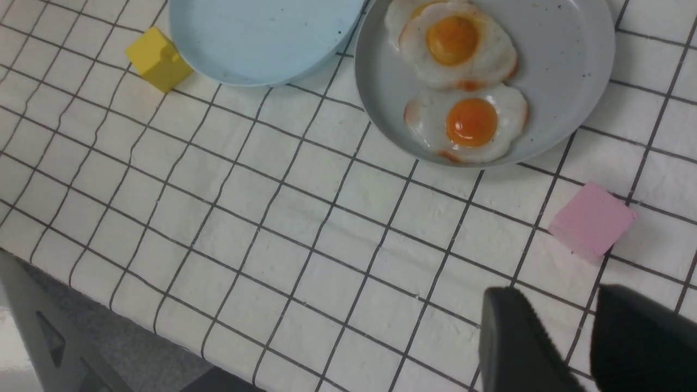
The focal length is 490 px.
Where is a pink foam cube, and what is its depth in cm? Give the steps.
Position in the image: (594, 219)
Opposite edges: (569, 248), (613, 196)
Size in the image = sqrt((613 - 569)^2 + (248 - 196)^2) = 68 px
True size: about 4.2 cm
Depth = focal length * true size / size in the image = 490 * 4.2 / 68 = 30.3 cm
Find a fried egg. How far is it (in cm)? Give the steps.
Position in the image: (465, 124)
Opposite edges: (409, 128), (526, 120)
Size in the image = sqrt((526 - 409)^2 + (128 - 120)^2) = 117 px
True size: about 8.5 cm
Depth = focal length * true size / size in the image = 490 * 8.5 / 117 = 35.6 cm
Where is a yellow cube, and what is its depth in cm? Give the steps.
Position in the image: (163, 68)
Opposite edges: (140, 75), (174, 47)
Size in the image = sqrt((174 - 140)^2 + (75 - 47)^2) = 44 px
True size: about 3.7 cm
Depth = focal length * true size / size in the image = 490 * 3.7 / 44 = 41.2 cm
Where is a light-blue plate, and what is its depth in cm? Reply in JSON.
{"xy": [255, 42], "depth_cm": 43.7}
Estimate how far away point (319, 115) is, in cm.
40.6
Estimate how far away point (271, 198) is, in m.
0.40
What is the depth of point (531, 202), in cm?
34.8
